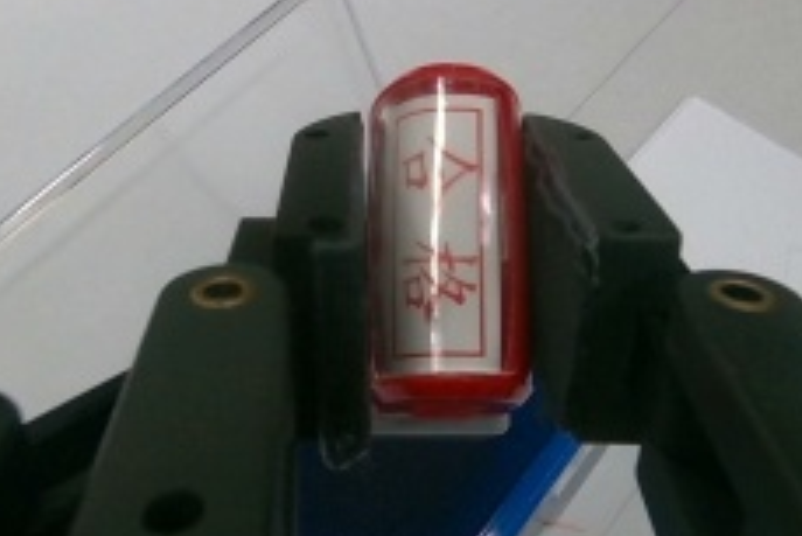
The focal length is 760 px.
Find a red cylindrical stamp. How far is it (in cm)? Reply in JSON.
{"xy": [446, 260], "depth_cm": 10.1}
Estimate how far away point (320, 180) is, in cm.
9.6
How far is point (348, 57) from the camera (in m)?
0.298
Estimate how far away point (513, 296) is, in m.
0.102
